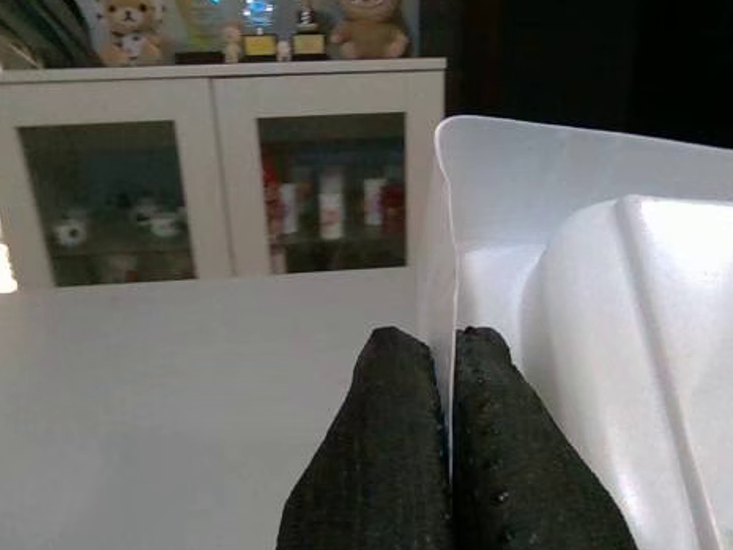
Which is farther away in this picture, the surface at (468, 498) or the surface at (666, 363)? The surface at (666, 363)
Estimate depth: the surface at (716, 298). Answer in m. Approx. 0.105 m
Determine whether the surface at (369, 18) or the surface at (40, 128) is closer to the camera. The surface at (40, 128)
Straight-line distance, the surface at (369, 18) to the surface at (716, 298) (m)? Approx. 1.111 m
Checking: how far is the surface at (361, 156) from my camera right now (m)? Approx. 0.997 m
What's the distance from my viewpoint to the surface at (82, 3) (m)? Approx. 1.113 m
